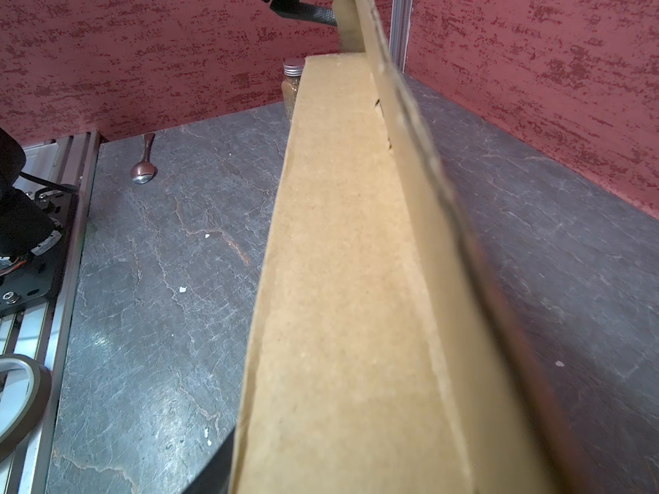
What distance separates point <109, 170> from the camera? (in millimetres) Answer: Approx. 499 millimetres
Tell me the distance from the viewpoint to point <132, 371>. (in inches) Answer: Approx. 11.1 inches
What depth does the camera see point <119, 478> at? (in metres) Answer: Approx. 0.231 metres
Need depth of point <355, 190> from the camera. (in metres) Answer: Approx. 0.106 metres
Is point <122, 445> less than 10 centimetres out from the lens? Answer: Nope
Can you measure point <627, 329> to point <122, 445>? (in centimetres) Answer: Approx. 48.0 centimetres
